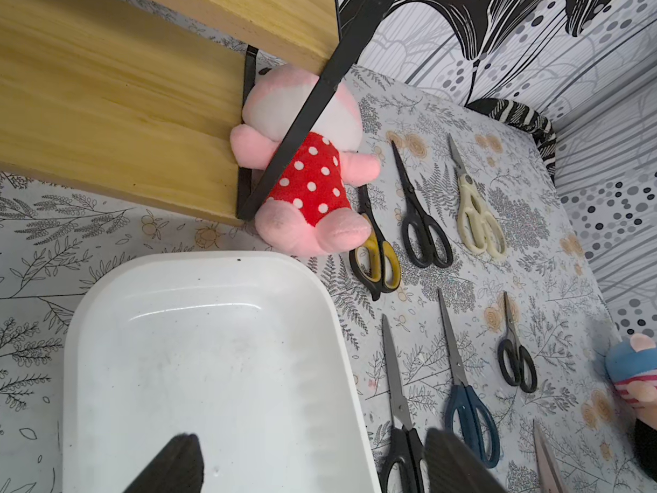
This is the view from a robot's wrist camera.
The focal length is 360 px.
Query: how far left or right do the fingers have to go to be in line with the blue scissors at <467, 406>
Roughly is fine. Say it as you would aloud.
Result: Right sixteen centimetres.
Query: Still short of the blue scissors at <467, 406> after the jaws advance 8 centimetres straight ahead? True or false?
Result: True.
